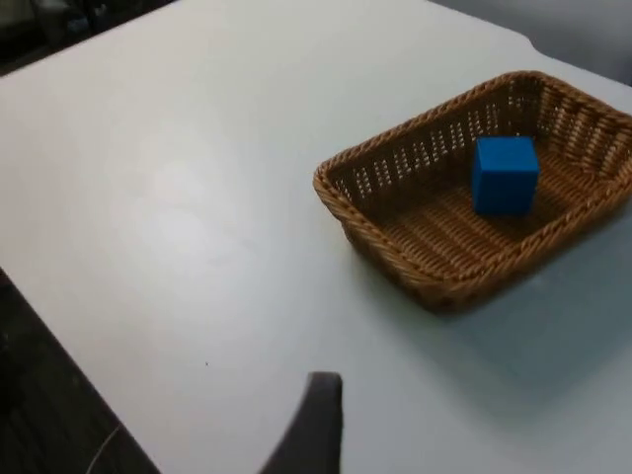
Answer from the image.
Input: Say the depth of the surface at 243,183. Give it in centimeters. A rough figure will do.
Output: 65
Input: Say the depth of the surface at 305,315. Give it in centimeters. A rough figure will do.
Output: 52
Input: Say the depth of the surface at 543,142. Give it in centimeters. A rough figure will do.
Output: 64
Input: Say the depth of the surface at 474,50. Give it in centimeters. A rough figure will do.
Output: 81
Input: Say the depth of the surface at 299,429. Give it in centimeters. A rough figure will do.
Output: 9
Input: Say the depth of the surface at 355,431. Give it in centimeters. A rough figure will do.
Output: 44
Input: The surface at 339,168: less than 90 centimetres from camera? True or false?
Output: True
